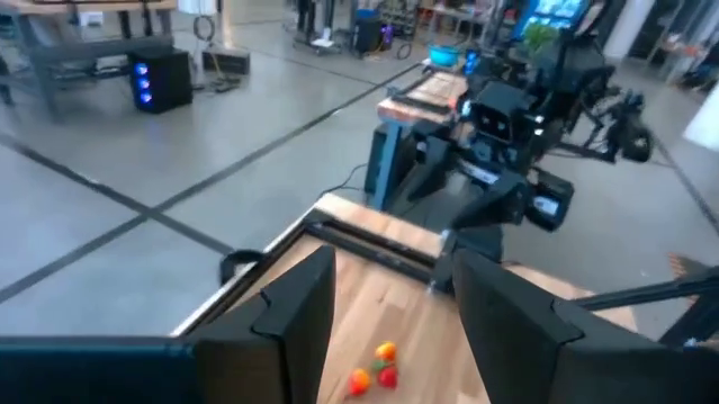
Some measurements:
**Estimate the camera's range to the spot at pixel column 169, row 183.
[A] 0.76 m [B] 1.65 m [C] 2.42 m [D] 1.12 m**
C

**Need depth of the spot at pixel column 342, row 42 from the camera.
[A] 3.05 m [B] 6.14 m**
B

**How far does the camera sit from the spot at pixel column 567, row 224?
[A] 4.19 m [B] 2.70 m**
B

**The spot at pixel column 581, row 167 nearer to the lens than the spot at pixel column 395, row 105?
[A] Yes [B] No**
B

